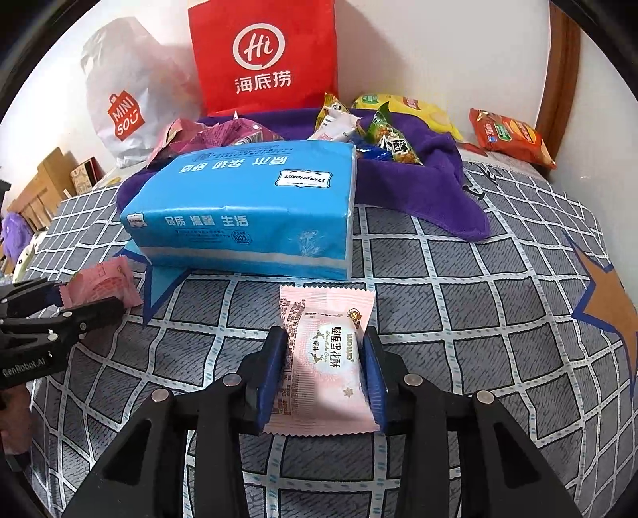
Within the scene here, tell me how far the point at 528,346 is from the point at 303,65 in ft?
1.361

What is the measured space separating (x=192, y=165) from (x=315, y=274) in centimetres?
11.4

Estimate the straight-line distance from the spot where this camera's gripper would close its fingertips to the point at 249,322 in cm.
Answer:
4.4

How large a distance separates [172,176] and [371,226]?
5.91 inches

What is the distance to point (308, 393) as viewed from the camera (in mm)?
94

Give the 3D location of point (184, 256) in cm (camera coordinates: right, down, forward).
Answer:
(-9.5, -1.0, 14.8)

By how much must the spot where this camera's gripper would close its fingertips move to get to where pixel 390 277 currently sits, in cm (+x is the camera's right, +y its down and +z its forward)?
(4.0, -3.3, 2.1)

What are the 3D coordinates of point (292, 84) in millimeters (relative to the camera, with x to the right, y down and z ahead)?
(-48, -283, 292)

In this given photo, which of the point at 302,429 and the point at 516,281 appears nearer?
the point at 302,429

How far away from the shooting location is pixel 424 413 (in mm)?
59

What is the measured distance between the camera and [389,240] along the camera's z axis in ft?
0.557

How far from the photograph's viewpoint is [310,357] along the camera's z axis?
0.101m

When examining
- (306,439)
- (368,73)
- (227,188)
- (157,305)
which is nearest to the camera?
(306,439)

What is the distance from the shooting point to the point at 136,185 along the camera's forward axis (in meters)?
0.205

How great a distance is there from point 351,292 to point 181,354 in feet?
0.337

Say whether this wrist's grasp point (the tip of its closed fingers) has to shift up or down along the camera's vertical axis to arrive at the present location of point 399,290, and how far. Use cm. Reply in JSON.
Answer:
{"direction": "up", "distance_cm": 2.5}

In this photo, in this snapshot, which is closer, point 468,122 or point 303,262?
point 303,262

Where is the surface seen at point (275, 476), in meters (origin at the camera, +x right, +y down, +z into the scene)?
(-0.020, 0.084, 0.073)

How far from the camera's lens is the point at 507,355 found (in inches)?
4.27

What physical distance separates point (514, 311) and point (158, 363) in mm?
224

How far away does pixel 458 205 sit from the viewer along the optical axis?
0.166 metres

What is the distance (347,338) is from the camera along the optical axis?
4.13 inches

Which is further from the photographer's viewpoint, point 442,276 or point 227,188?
point 442,276

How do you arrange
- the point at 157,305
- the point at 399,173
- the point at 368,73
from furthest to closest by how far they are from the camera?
the point at 368,73
the point at 399,173
the point at 157,305

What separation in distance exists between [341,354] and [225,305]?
0.079m

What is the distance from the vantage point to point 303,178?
4.70 inches

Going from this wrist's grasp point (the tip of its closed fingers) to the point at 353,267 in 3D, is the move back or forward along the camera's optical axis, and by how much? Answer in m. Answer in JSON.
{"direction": "forward", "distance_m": 0.027}
